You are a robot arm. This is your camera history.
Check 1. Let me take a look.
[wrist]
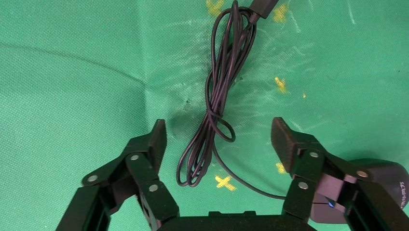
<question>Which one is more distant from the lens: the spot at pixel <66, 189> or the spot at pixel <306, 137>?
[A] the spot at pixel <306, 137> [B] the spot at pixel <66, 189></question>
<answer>B</answer>
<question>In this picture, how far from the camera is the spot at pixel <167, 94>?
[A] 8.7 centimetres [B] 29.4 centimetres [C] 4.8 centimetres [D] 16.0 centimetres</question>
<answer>D</answer>
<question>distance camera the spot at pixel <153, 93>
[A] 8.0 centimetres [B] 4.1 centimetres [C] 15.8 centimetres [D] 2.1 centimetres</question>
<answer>C</answer>
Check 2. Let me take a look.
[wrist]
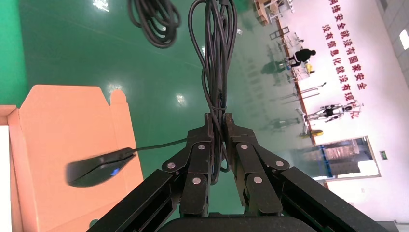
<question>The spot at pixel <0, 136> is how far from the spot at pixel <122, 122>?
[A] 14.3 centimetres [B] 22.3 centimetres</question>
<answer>B</answer>
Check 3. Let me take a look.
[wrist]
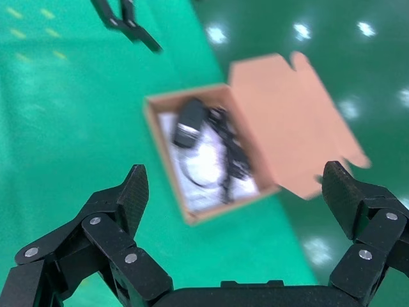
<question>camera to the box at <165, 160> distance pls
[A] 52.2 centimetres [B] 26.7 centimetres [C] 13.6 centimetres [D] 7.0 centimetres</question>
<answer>A</answer>
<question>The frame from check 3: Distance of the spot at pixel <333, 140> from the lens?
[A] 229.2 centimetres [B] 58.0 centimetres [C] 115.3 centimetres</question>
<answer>B</answer>
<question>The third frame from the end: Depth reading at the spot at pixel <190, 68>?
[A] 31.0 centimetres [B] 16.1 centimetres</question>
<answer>B</answer>
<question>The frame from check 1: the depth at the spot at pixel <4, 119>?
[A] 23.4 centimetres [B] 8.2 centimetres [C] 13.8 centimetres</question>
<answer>C</answer>
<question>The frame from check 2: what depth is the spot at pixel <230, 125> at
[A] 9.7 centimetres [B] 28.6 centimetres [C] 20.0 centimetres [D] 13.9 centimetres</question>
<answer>D</answer>
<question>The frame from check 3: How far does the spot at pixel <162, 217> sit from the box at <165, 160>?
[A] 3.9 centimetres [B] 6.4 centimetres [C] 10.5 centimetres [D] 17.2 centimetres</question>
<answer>C</answer>
